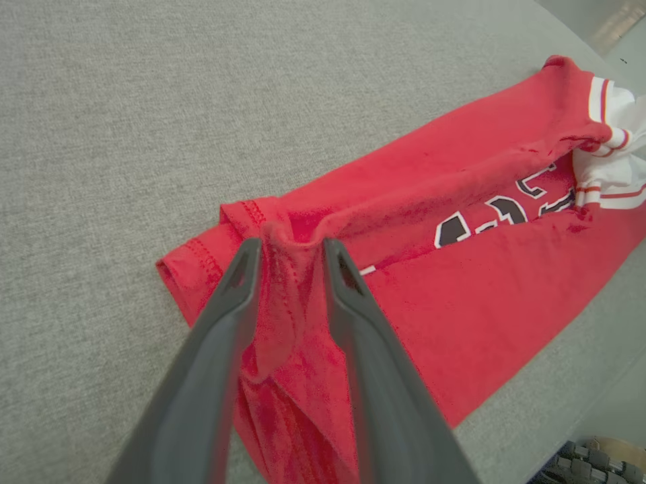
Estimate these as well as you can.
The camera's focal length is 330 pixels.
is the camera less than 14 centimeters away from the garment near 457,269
No

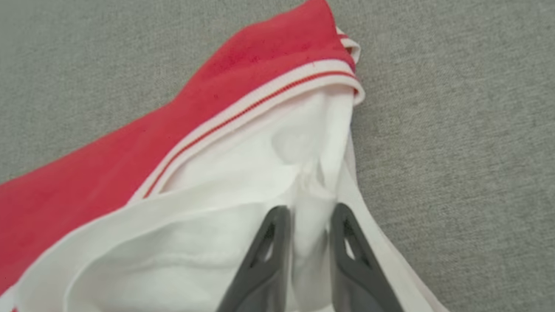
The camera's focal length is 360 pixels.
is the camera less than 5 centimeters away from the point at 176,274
No

